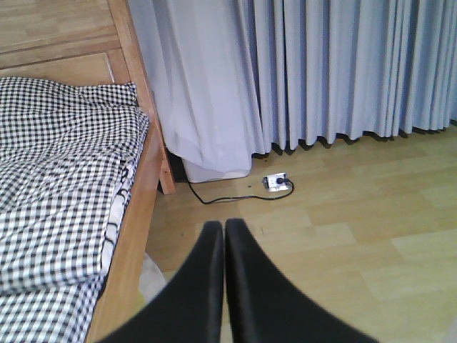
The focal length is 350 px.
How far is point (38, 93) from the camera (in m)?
1.374
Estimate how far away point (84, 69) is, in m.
1.477
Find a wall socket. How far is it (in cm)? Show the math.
Location: (270, 180)
Endpoints: (275, 173), (277, 191)
Span in the image = sqrt((277 - 275)^2 + (191 - 173)^2) = 18 px
Physical span ≈ 9.3 cm
Distance from the camera = focal length * physical span / span in the image = 350 * 9.3 / 18 = 180.8 cm
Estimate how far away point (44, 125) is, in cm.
130.2
